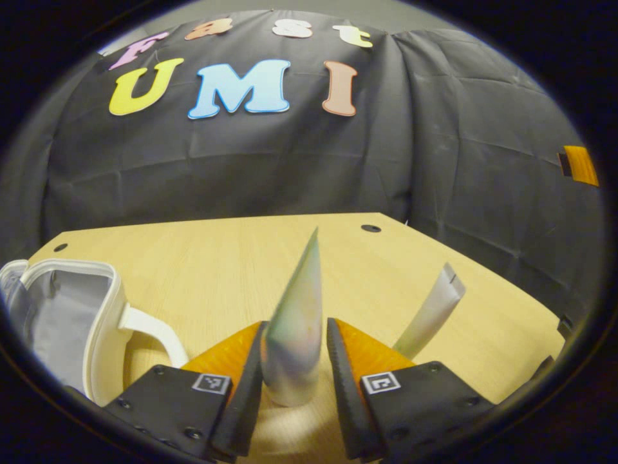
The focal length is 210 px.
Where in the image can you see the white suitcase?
(102, 322)

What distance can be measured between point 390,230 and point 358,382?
0.553 meters

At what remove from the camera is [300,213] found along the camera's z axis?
35.01 inches

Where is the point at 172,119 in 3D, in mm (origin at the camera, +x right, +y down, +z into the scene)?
(-543, -528, 578)

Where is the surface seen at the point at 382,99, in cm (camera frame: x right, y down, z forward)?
(35.6, -71.1, 74.0)

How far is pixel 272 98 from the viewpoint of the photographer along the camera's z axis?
0.663 metres

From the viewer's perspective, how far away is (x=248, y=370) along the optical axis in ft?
0.260

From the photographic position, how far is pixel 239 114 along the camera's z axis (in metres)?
0.659

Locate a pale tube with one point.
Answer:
(297,335)

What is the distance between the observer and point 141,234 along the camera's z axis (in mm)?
439

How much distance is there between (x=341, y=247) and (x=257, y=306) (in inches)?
9.52

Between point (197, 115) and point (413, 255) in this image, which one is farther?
point (197, 115)

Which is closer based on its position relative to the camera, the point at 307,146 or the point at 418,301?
the point at 418,301

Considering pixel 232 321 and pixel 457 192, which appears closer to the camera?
pixel 232 321

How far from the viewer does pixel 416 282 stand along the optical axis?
12.31 inches

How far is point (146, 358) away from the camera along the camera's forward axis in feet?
0.438

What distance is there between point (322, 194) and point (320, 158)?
17.9 centimetres

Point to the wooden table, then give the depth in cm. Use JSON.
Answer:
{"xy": [221, 270], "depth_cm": 32.4}

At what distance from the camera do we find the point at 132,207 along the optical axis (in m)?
0.645

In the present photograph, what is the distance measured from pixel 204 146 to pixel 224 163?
119 millimetres
